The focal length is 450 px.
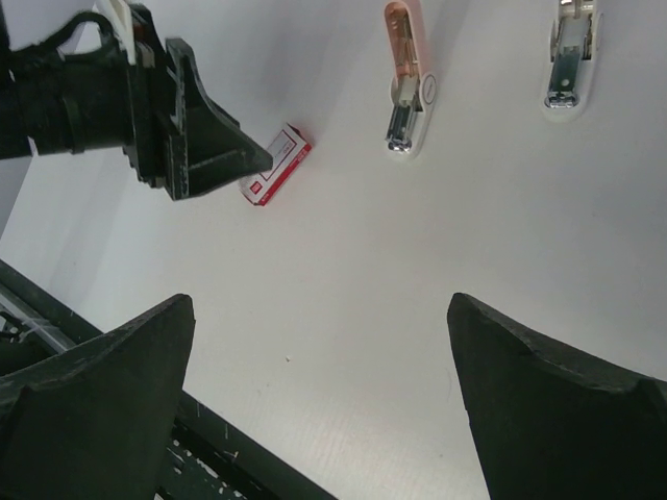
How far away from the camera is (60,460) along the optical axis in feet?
0.236

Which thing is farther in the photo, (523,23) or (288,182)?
(288,182)

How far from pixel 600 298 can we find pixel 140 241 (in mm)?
434

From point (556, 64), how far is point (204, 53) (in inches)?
14.98

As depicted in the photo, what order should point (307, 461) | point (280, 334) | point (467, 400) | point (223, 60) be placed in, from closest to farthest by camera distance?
point (467, 400) < point (307, 461) < point (280, 334) < point (223, 60)

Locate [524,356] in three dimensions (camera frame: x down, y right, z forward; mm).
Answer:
(22, 40, 94)

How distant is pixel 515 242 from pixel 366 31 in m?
0.228

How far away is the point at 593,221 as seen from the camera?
0.262 meters

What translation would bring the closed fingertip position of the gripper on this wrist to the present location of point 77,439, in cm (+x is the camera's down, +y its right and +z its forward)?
(1.6, -4.0, -7.3)

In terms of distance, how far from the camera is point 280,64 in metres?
0.434

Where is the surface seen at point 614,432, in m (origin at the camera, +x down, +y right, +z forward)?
(0.027, 0.041, 0.066)

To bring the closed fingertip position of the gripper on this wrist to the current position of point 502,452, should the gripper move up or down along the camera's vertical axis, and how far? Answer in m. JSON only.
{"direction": "down", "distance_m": 0.030}

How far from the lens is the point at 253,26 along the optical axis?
0.470m

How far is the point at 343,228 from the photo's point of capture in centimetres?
35.2

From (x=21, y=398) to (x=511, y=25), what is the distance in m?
0.355

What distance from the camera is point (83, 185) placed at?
579 mm

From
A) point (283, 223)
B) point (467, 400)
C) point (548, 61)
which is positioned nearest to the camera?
point (467, 400)

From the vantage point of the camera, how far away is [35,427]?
65 mm

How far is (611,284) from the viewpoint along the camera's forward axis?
0.250 m

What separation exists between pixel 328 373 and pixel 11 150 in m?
0.249

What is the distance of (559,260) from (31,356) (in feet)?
1.807

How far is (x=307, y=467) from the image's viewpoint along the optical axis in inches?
12.63

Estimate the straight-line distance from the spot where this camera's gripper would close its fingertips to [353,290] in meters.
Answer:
0.186

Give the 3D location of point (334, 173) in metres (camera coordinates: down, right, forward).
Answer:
(-0.063, 0.000, 0.369)

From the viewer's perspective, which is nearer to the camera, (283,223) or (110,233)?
(283,223)

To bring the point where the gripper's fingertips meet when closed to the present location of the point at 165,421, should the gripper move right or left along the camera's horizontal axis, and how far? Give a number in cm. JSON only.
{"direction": "left", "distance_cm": 4.1}

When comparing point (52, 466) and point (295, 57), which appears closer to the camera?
point (52, 466)
